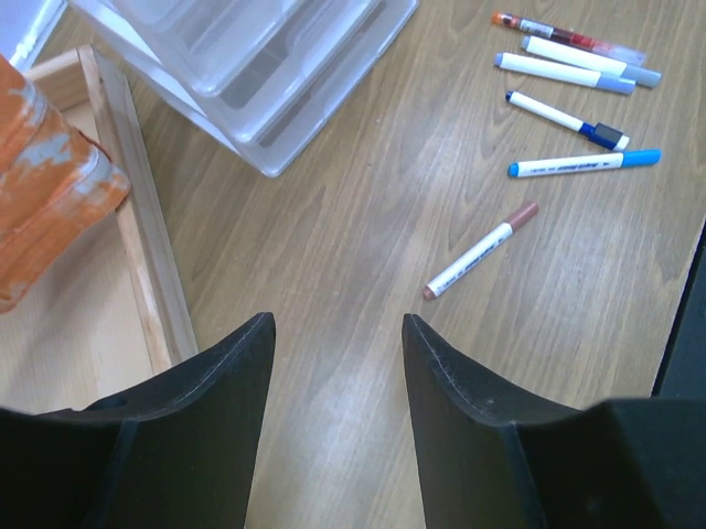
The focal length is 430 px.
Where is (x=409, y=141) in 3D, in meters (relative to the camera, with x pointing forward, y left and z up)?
(0.404, -0.050, 0.120)

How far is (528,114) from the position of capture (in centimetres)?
39.2

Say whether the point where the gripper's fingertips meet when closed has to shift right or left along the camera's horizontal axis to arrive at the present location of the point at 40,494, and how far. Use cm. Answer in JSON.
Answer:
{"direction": "left", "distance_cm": 2.7}

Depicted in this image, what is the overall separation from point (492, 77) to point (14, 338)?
524 mm

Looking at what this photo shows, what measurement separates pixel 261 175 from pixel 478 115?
8.35 inches

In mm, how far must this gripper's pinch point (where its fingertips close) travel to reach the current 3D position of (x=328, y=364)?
232

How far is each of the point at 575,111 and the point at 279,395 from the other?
36.4 cm

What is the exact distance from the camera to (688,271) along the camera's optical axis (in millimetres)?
346

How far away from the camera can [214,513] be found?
88 mm

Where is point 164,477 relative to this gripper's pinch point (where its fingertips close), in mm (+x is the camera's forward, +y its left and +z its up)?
(-83, 23, -14)

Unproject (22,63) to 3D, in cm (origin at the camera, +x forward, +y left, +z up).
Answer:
(50.9, 39.7, 24.6)

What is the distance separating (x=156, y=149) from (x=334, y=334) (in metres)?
0.27

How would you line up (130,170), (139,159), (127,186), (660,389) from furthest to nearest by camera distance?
(139,159) → (130,170) → (127,186) → (660,389)

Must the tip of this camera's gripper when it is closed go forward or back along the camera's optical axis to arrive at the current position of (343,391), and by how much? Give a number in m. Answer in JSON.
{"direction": "forward", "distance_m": 0.216}

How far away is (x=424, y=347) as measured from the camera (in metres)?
0.11

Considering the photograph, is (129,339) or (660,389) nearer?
(660,389)

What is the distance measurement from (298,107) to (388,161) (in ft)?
0.31

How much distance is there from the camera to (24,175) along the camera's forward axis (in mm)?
304

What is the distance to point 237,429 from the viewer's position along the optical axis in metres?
0.10

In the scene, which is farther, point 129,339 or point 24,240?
point 129,339

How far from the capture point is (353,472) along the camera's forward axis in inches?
13.80

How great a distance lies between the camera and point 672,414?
33mm

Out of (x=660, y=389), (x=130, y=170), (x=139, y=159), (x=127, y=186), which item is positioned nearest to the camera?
(x=660, y=389)

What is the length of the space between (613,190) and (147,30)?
366 mm

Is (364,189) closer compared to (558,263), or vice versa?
(558,263)

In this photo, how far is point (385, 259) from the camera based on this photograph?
0.38 m

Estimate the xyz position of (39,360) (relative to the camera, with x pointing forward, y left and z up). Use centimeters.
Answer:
(40.8, 30.2, -8.7)
